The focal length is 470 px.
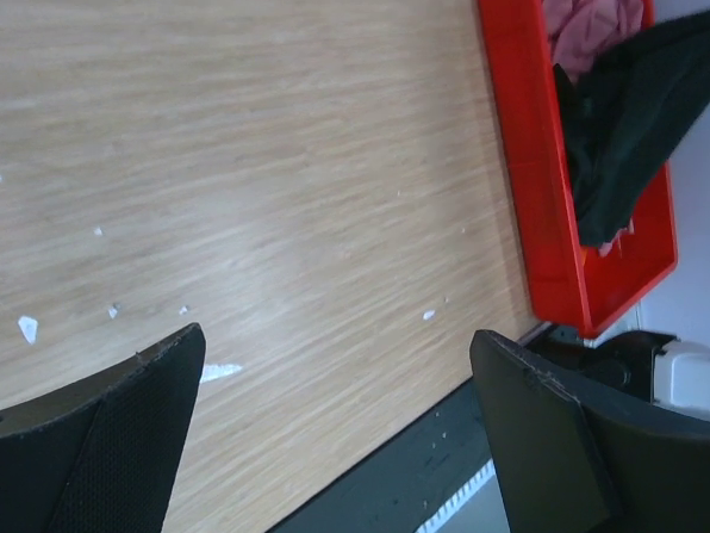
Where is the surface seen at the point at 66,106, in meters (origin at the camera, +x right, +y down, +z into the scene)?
(-0.180, -0.099, 0.289)

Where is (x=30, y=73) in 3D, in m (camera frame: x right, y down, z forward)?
(-0.195, -0.116, 0.278)

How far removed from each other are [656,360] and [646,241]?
30.2 centimetres

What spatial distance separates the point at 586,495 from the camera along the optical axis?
8.0cm

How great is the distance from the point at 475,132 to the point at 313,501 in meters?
0.415

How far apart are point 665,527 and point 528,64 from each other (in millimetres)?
519

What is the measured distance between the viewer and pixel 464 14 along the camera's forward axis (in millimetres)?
516

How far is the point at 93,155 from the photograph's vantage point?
0.979 feet

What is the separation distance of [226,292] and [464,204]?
287 millimetres

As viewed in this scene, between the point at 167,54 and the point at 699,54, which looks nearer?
the point at 167,54

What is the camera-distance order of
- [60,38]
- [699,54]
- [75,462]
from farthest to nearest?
[699,54] > [60,38] > [75,462]

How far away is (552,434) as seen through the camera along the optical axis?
0.093m

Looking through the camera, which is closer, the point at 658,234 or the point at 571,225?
the point at 571,225

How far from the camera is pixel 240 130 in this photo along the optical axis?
359 millimetres

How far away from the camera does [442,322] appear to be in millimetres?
500

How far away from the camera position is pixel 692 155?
660 millimetres

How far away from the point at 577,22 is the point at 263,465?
606 millimetres

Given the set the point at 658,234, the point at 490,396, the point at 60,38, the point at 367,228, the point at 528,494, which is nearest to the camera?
the point at 528,494

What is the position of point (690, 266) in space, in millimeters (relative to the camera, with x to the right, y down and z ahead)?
(516, 0, 716)

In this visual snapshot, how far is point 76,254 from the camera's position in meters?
0.293

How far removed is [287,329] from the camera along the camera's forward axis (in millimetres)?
386

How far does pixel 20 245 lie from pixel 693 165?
0.794 metres
